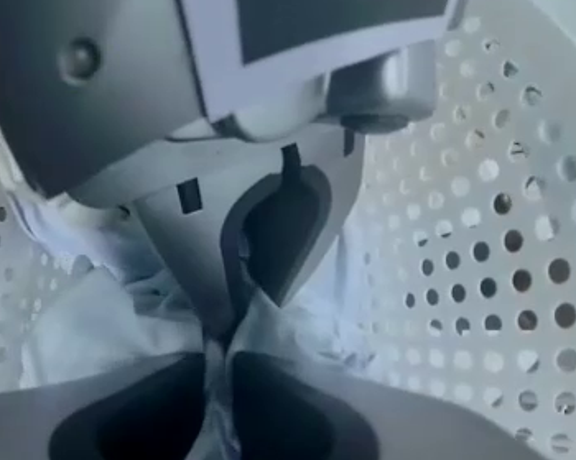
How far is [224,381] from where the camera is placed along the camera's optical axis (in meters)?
0.084

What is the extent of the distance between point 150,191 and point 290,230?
7.5 cm

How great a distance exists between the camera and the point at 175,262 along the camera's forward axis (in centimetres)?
8.6

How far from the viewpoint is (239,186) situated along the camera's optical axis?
0.273 feet

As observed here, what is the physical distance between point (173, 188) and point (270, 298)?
0.084 metres

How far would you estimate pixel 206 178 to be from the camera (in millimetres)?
74

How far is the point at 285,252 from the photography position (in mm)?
128

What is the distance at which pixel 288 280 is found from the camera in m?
0.129

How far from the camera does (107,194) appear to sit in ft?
0.179

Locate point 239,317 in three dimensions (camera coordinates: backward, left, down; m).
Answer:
(-0.101, 0.020, 0.038)

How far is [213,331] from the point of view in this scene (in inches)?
3.76

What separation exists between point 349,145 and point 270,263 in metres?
0.070

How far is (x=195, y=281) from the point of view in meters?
0.094

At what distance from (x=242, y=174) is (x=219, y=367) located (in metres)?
0.073

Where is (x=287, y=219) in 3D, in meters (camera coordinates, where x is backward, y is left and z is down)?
(-0.124, 0.000, -0.005)

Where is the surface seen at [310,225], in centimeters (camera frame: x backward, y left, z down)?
(-11.9, -1.1, -0.2)
